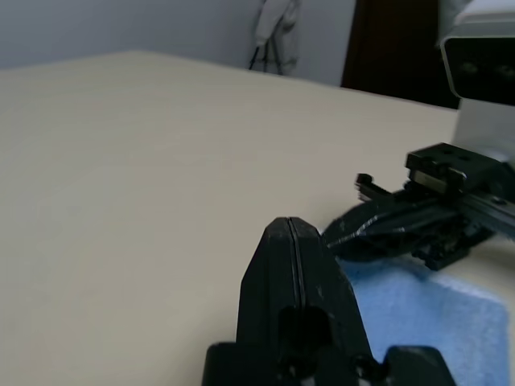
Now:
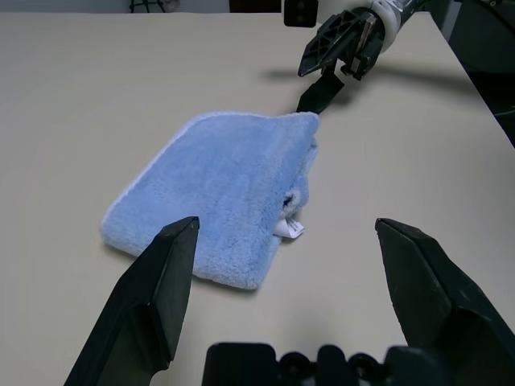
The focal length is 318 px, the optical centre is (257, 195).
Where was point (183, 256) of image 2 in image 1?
on the gripper
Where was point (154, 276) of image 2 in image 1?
on the gripper
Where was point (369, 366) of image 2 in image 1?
on the gripper
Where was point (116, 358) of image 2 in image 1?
on the gripper
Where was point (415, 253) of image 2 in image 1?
on the gripper
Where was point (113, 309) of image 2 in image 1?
on the gripper
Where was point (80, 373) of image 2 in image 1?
on the gripper
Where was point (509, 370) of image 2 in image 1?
on the gripper
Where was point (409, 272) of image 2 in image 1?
on the gripper
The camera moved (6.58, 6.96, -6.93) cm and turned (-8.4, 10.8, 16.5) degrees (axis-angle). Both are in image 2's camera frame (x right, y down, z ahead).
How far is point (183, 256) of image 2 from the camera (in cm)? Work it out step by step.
Match in image 1: it moves with the camera, so can't triangulate
Depth ≈ 10.1 cm
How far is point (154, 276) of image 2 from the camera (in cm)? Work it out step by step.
Match in image 1: it moves with the camera, so can't triangulate
Depth ≈ 8.0 cm
